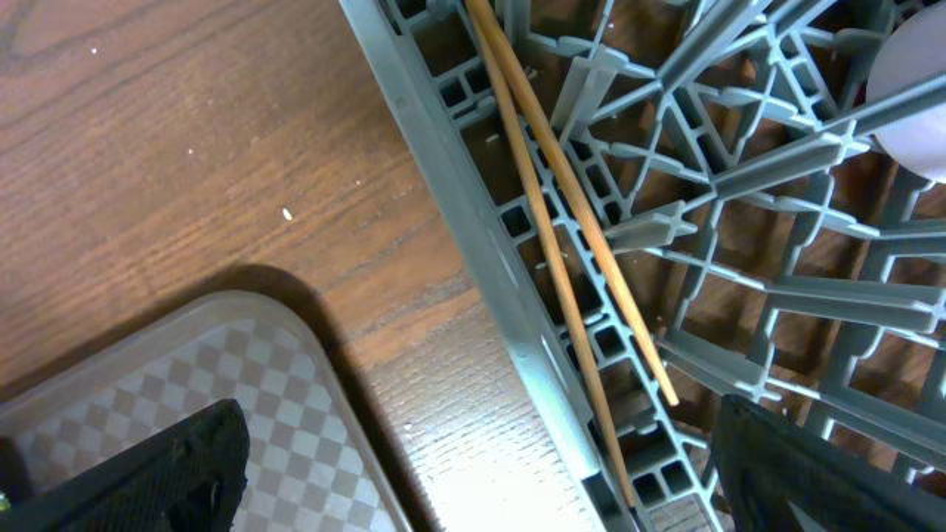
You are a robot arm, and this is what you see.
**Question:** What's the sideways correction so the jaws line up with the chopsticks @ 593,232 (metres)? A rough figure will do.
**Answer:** 0.05 m right, approximately.

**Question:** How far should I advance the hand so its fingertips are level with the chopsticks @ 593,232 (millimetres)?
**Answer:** 118 mm.

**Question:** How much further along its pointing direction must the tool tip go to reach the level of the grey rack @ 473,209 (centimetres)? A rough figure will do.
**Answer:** 6 cm along the approach axis.

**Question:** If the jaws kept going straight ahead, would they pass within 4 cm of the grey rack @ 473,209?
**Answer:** yes

